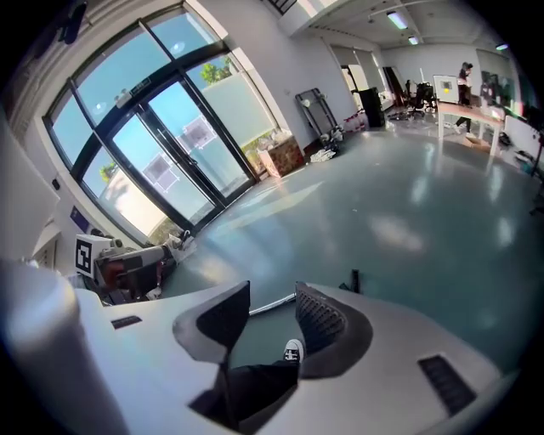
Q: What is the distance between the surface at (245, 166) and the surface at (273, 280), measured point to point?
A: 2.04m
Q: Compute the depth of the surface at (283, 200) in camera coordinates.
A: 1.60m
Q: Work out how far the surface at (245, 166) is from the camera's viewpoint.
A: 2.25m
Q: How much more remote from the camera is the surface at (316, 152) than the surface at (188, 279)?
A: 0.67m
